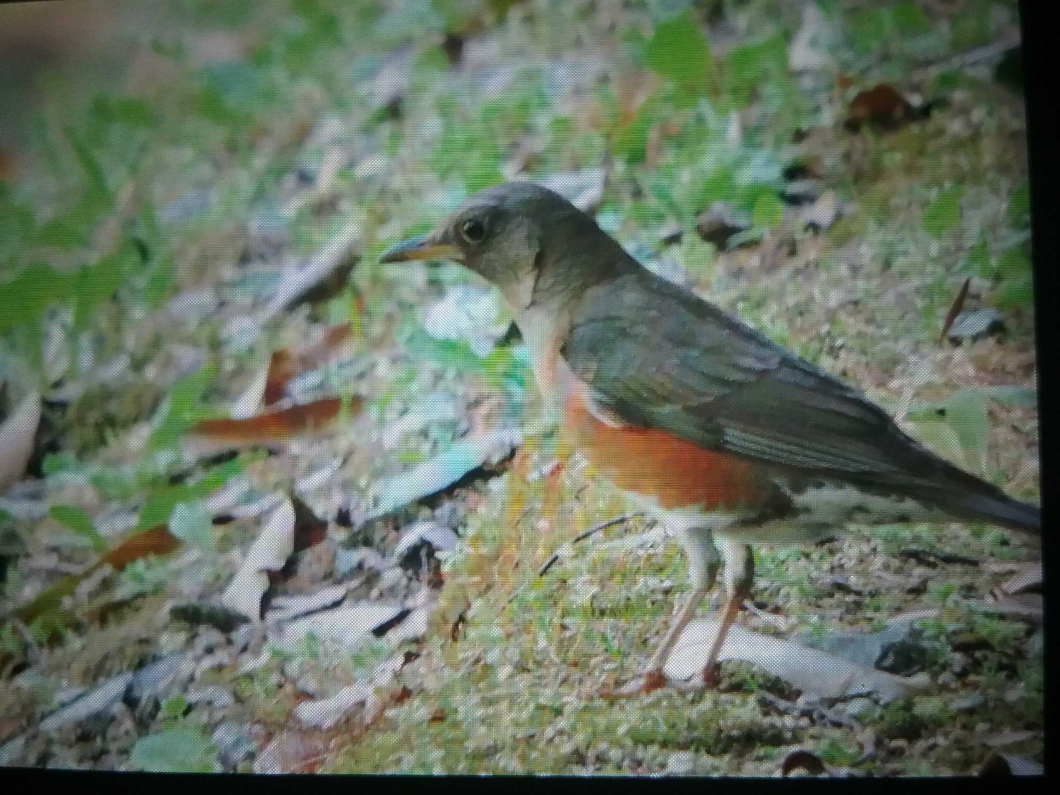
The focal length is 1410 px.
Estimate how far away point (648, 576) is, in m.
0.407
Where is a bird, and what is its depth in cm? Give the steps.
Location: (692, 405)
Edge pixels: (443, 219), (1036, 532)
Span in the image = √((1036 - 443)² + (532 - 219)²) = 671 px
Actual span ≈ 19.2 cm
Distance from the camera = focal length × actual span / span in the image = 1410 × 19.2 / 671 = 40.3 cm
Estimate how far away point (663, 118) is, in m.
0.417
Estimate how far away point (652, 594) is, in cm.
40.7
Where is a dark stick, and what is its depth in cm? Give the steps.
Location: (587, 535)
Edge pixels: (538, 572), (639, 511)
Span in the image = √((639 - 538)² + (572 - 511)²) = 118 px
Actual span ≈ 3.4 cm
Distance from the camera = focal length × actual span / span in the image = 1410 × 3.4 / 118 = 40.6 cm
